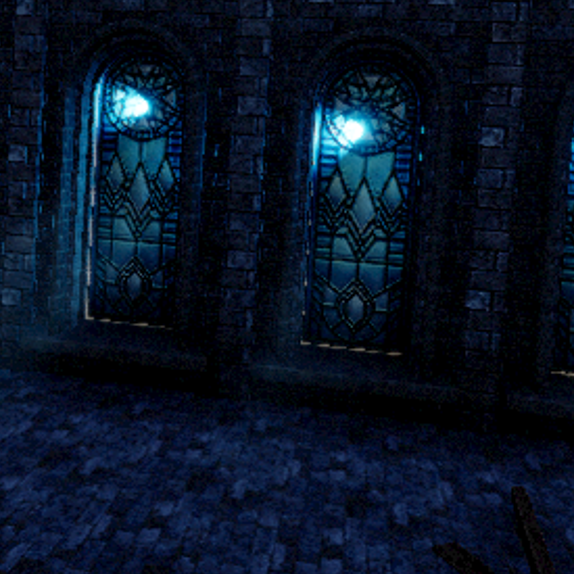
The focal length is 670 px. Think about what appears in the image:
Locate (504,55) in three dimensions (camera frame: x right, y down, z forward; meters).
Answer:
(2.52, -2.74, 7.65)

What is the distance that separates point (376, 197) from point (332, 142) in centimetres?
89

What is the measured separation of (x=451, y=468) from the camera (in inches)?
300

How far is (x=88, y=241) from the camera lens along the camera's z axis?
9042 mm

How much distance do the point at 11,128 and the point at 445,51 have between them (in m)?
5.65

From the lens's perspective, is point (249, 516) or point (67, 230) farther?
point (67, 230)

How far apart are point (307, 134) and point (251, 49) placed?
1.28m

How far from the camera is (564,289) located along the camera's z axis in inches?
339

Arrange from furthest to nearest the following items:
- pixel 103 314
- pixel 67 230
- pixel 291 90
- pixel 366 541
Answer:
pixel 103 314 → pixel 67 230 → pixel 291 90 → pixel 366 541

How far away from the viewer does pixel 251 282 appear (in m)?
8.53

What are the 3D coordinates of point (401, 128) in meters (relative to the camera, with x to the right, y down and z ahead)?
(1.44, -2.06, 8.38)

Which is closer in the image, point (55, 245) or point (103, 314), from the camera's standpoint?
point (55, 245)

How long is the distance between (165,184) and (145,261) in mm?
1104

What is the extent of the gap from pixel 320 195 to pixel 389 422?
115 inches

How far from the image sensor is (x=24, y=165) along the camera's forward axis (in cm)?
852

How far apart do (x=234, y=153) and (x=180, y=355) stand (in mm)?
2613

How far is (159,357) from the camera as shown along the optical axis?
8530 millimetres

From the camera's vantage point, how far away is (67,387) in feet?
28.7

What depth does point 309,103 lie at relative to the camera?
7.99m

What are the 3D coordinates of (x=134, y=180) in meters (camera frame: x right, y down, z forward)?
(-2.09, -1.49, 8.88)

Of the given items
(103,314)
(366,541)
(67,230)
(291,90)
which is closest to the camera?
(366,541)

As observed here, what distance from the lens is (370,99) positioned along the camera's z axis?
8.34m

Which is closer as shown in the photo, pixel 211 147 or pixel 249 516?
pixel 249 516
